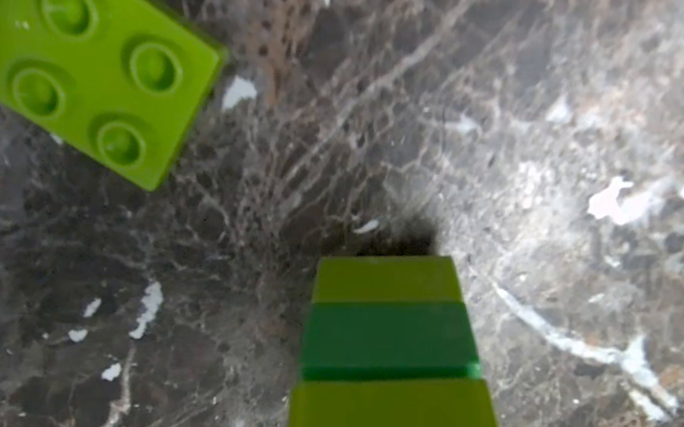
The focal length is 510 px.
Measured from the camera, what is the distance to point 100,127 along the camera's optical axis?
0.109 m

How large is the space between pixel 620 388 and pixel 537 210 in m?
0.061

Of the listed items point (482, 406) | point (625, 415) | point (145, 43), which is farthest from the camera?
point (625, 415)

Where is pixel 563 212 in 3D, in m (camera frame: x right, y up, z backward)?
(0.054, 0.000, -0.122)

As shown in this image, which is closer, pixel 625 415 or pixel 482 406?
pixel 482 406

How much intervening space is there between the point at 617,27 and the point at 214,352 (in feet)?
0.398

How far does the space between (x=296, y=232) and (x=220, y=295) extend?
26mm

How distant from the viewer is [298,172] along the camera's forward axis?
0.121 meters

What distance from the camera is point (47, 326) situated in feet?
0.452

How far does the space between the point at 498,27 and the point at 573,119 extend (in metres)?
0.026

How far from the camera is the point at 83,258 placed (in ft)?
0.429

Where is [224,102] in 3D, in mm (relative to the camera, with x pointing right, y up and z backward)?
(-25, 22, -117)

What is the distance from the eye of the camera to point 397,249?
0.127m

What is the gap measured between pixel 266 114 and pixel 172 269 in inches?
1.74

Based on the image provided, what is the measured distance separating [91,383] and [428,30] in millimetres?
122

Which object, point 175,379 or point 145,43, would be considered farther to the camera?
point 175,379

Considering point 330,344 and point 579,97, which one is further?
point 579,97

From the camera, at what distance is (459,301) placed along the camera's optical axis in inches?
3.91

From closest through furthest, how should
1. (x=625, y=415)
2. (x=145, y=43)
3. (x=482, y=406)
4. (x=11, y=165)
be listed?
(x=482, y=406) < (x=145, y=43) < (x=11, y=165) < (x=625, y=415)

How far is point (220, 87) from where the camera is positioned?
11.6cm

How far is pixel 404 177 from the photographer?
12.1 cm

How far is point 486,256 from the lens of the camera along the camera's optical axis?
127mm

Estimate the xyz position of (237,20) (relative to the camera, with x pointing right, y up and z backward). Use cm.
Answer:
(-2.1, 3.6, -11.1)
